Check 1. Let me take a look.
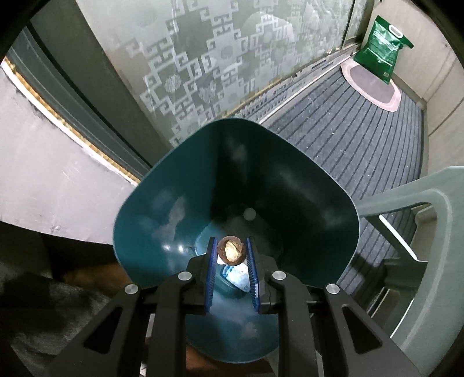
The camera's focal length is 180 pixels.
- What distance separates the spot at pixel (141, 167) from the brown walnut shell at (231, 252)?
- 0.225 m.
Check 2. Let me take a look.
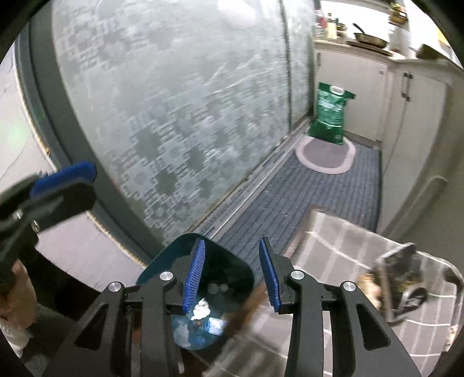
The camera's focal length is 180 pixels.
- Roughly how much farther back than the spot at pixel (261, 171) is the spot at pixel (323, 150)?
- 0.219 m.
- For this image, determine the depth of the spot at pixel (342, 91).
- 0.894 m.
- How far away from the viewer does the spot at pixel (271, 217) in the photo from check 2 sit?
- 0.756 m.
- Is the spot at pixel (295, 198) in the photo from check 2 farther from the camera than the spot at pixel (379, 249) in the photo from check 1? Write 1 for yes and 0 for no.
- 1
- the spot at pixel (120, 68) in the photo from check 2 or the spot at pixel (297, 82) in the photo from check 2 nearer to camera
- The spot at pixel (120, 68) in the photo from check 2.
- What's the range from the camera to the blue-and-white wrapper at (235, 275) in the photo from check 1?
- 0.381 m.
